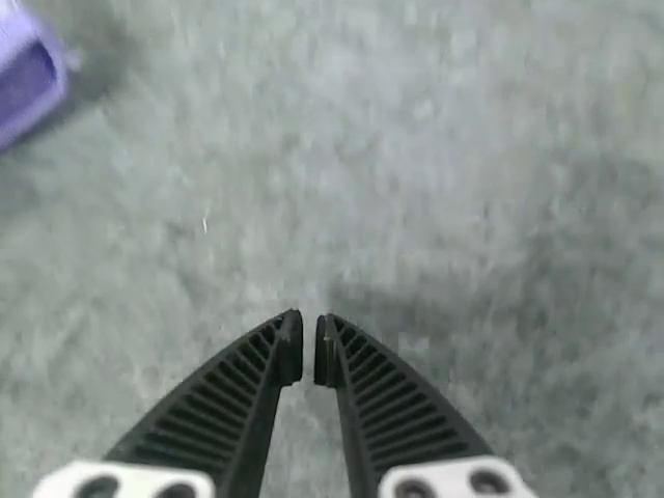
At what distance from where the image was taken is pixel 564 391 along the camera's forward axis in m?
0.142

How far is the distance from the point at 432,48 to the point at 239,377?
13.6 cm

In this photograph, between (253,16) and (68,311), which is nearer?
(68,311)

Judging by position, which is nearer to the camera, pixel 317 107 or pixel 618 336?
pixel 618 336

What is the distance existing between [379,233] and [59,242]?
0.352 feet

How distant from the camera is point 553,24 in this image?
0.575 feet

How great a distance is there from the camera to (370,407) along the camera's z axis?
0.098m

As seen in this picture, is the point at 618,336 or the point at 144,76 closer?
the point at 618,336

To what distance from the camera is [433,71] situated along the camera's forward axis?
0.562 ft

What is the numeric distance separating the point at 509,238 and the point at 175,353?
0.114 metres

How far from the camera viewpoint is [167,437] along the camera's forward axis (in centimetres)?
8.4

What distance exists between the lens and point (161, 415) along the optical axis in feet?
0.296

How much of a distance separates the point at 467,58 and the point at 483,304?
0.297 feet

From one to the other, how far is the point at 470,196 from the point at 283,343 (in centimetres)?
8.3

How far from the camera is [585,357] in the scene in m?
0.145

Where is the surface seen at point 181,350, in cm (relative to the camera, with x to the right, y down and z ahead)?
(-5.1, 3.2, 14.8)

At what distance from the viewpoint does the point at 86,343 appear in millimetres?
149

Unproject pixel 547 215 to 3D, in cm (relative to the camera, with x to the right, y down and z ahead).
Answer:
(6.8, -1.1, 15.6)

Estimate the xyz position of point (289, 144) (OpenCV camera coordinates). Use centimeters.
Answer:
(-1.9, -3.7, 16.5)

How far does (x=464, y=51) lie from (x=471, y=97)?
19 millimetres

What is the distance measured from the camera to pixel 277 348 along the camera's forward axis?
115 millimetres
